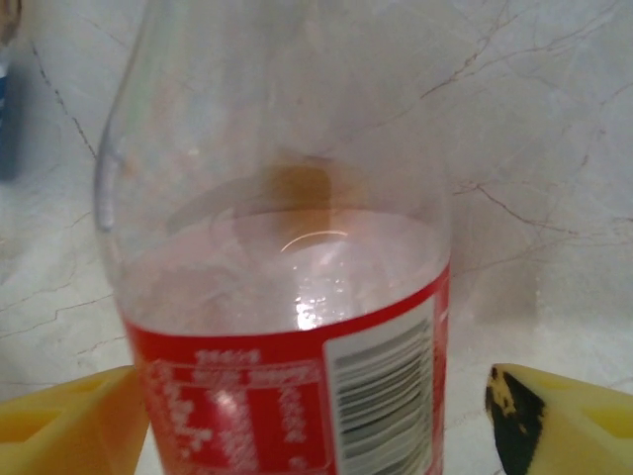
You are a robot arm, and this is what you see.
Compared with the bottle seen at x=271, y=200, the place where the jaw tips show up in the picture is lower.
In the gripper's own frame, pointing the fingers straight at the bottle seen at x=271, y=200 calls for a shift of 1.3cm to the left and 3.5cm up.
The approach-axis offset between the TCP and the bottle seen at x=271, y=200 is 3.1cm.
